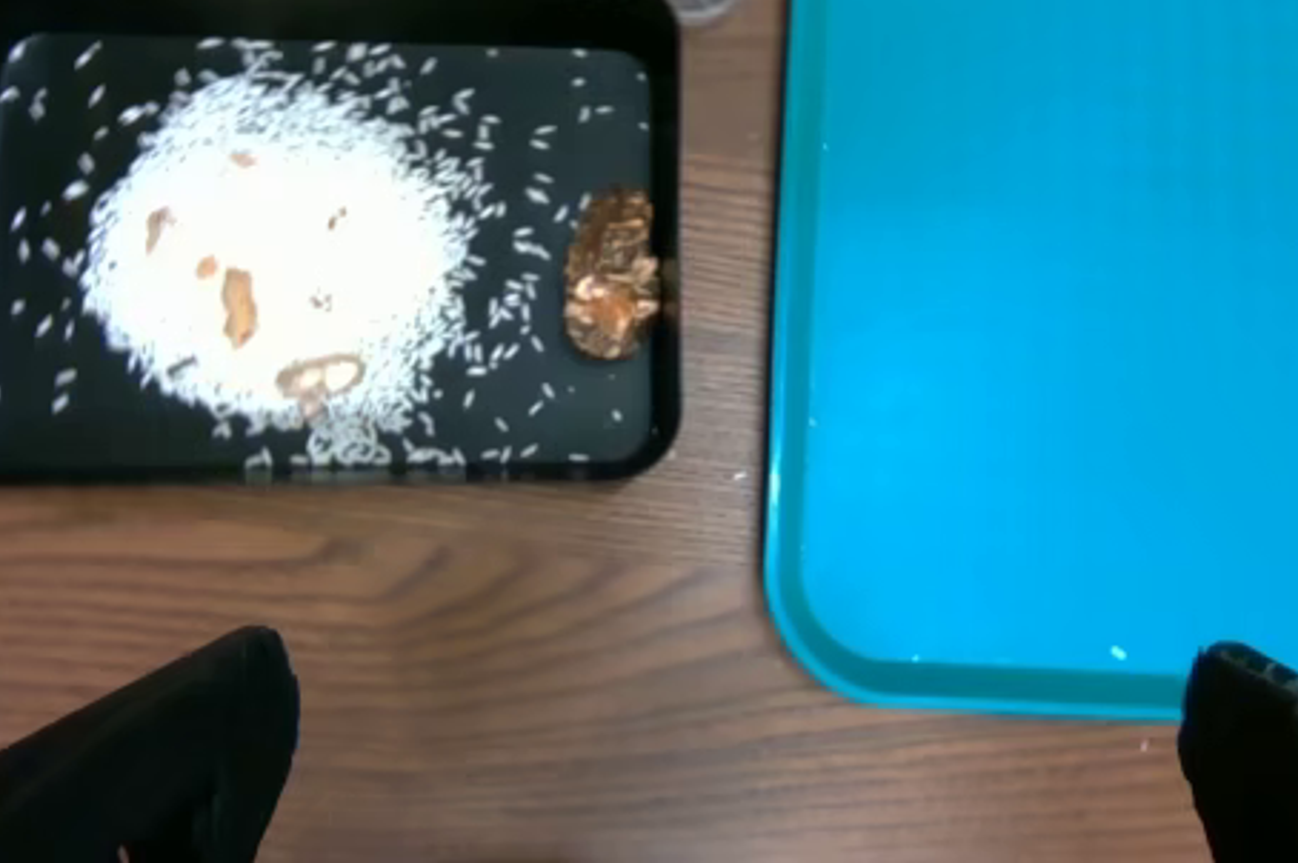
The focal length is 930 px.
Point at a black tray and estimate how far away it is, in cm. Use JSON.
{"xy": [533, 35], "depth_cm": 36.3}
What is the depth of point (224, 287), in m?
0.336
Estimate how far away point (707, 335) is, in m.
0.359
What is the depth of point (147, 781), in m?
0.072
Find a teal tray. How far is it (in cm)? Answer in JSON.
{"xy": [1150, 404], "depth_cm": 37.0}
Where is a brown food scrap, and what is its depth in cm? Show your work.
Pixel: (610, 272)
Opposite edges: (611, 192), (611, 358)
Apparent span = 358 - 192 = 166 px
Real span ≈ 6.0 cm
Depth = focal length × real span / apparent span = 930 × 6.0 / 166 = 33.6 cm
